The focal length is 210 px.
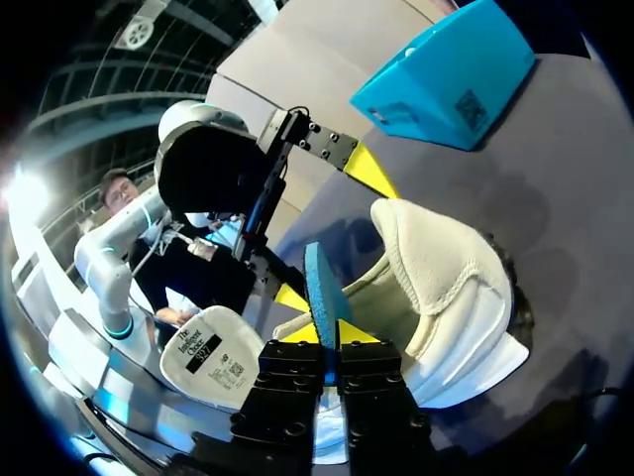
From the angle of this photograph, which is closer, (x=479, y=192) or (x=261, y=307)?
(x=479, y=192)

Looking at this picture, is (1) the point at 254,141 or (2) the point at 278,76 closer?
(1) the point at 254,141

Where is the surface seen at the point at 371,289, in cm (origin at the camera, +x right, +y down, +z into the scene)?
(2.5, 2.7, 12.2)

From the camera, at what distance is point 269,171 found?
0.150 m

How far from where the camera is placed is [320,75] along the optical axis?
1.183 meters

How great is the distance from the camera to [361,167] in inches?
4.37

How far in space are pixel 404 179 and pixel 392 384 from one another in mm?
310

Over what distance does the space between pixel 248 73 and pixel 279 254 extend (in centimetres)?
137.9

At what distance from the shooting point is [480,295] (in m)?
0.062

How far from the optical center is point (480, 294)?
0.202 feet

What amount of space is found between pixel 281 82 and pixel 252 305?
146.8cm

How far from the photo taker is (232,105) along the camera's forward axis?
1.228m

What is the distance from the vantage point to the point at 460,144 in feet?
0.705

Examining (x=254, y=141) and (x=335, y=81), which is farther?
(x=335, y=81)

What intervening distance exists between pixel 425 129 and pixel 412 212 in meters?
0.285

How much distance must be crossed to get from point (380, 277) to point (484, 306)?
2.50 inches

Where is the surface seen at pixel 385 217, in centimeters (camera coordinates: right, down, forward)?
(2.0, -1.0, 7.4)

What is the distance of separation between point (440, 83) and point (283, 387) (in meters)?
0.289

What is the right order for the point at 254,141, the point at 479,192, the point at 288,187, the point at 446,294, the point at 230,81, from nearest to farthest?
the point at 446,294, the point at 254,141, the point at 479,192, the point at 230,81, the point at 288,187

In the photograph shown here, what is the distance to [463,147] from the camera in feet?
0.702

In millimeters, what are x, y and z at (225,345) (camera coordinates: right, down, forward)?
(-75, 72, 122)

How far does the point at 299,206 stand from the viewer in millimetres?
1971

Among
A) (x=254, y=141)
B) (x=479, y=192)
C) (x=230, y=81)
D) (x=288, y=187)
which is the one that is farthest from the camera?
(x=288, y=187)
